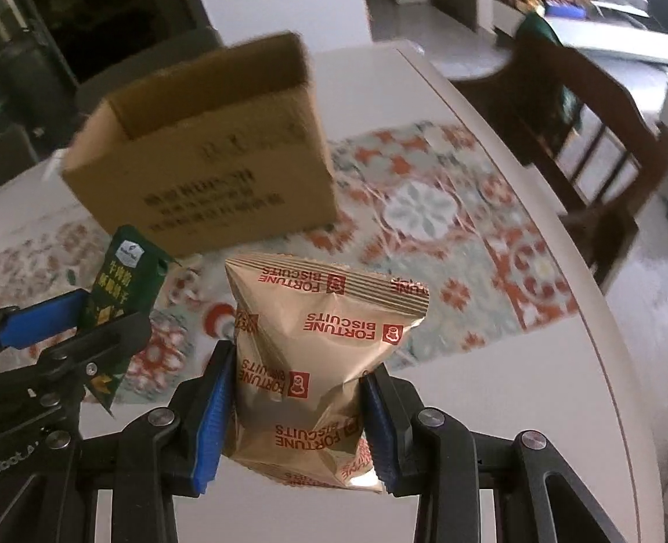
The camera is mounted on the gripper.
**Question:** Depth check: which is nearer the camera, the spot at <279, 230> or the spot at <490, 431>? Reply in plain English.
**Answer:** The spot at <490, 431> is closest.

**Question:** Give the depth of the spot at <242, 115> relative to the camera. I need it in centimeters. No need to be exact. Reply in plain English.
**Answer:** It's roughly 23 centimeters from the lens.

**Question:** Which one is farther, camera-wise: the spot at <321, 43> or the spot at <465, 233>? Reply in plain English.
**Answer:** Looks like the spot at <321, 43>.

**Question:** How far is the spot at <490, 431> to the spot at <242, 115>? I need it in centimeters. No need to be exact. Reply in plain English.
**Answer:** approx 29 centimeters

